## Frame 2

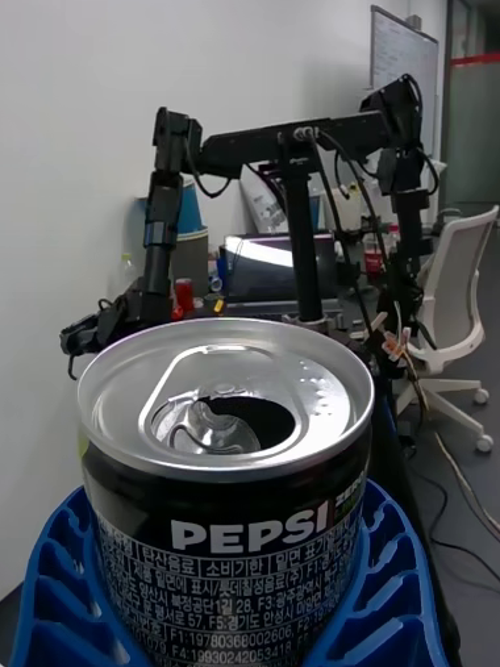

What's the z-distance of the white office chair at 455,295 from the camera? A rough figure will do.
2.1 metres
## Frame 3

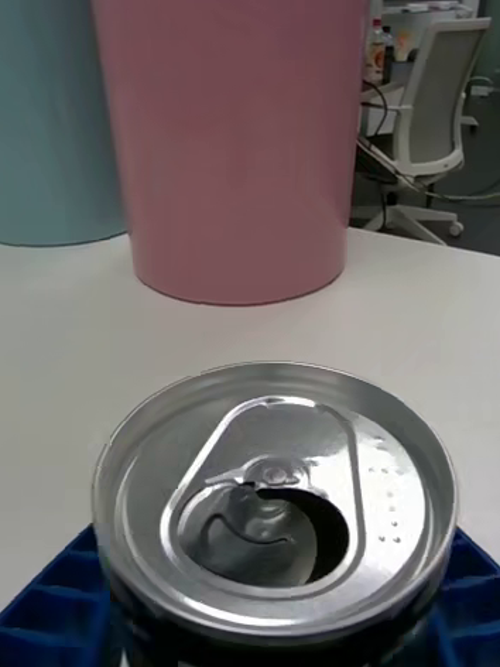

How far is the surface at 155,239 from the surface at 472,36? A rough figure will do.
2.2 metres
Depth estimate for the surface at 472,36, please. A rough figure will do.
2.0 metres
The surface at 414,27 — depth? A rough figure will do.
3.2 metres
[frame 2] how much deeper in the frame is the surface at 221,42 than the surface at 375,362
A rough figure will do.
1.4 metres
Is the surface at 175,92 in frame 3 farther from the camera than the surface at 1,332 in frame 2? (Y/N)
N
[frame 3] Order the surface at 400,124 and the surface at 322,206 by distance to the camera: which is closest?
the surface at 322,206
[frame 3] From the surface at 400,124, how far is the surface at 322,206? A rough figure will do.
2.0 metres
